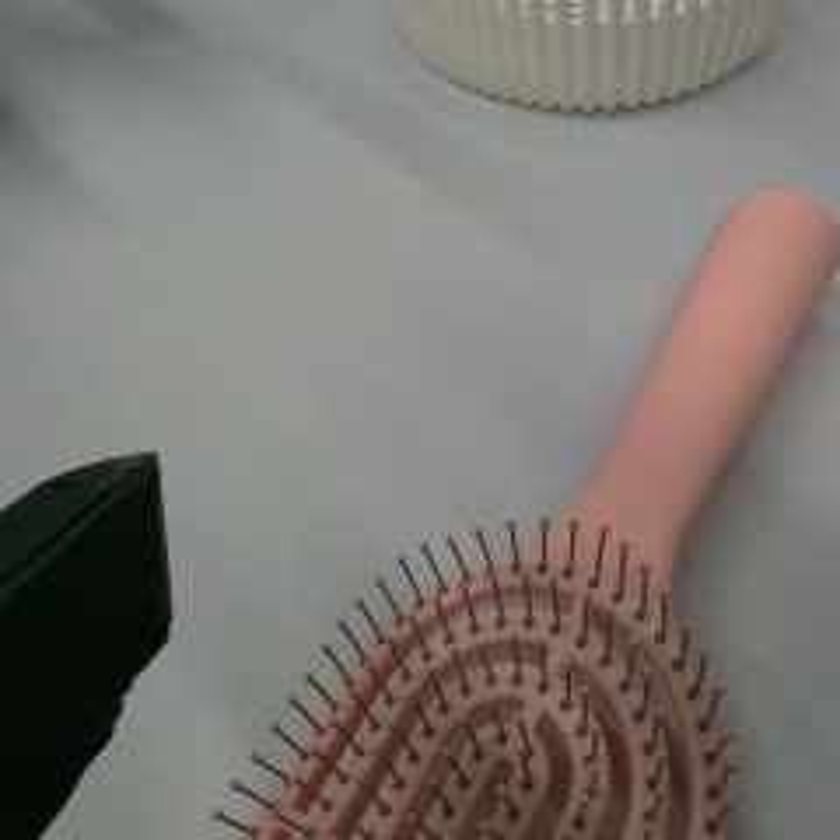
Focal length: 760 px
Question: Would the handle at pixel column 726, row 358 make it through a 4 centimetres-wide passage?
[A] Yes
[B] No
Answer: [A] Yes

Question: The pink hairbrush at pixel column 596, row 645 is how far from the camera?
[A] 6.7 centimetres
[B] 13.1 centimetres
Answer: [B] 13.1 centimetres

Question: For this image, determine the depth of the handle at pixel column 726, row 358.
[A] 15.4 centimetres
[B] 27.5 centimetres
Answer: [A] 15.4 centimetres

